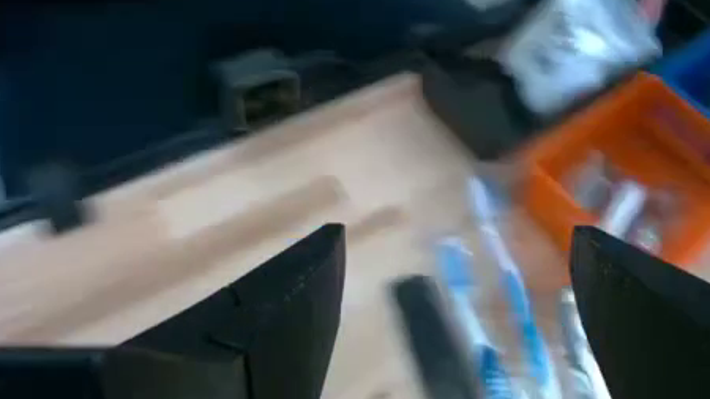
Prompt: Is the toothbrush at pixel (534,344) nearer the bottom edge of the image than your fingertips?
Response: yes

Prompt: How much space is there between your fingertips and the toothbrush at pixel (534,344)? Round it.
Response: 0.24m

